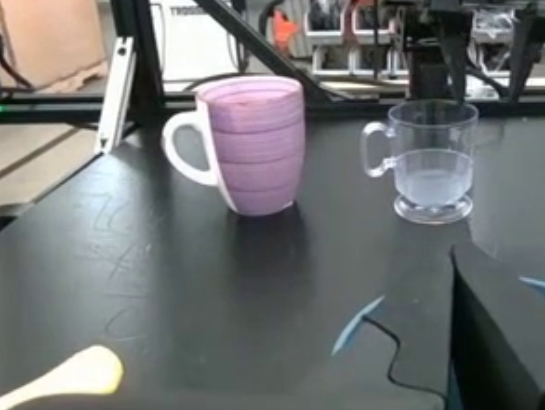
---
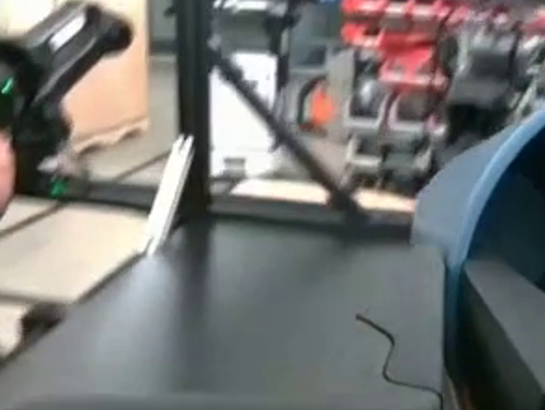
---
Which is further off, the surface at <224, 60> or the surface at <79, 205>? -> The surface at <79, 205>, by depth.
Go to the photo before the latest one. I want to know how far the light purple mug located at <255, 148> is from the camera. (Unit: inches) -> Estimated at 19.4 in.
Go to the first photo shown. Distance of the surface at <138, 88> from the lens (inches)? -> The depth is 30.9 in.
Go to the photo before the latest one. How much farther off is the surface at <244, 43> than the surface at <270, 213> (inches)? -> About 8.6 in further away.
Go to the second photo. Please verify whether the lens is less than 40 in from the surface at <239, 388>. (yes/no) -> Yes
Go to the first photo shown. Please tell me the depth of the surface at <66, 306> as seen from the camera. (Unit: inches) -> 17.1 in.
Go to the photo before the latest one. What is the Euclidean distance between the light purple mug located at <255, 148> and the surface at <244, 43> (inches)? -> Straight line: 11.7 in.
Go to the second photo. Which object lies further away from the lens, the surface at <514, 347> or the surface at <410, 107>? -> Farther: the surface at <410, 107>
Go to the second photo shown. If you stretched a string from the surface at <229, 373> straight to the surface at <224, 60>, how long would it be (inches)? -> ~15.9 in
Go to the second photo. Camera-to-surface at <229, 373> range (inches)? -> 19.8 in or so.
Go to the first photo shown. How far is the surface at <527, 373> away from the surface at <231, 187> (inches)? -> Around 18.2 in, point to point.
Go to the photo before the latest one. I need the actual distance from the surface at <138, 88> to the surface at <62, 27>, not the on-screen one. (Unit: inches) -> They're about 133.8 in apart.
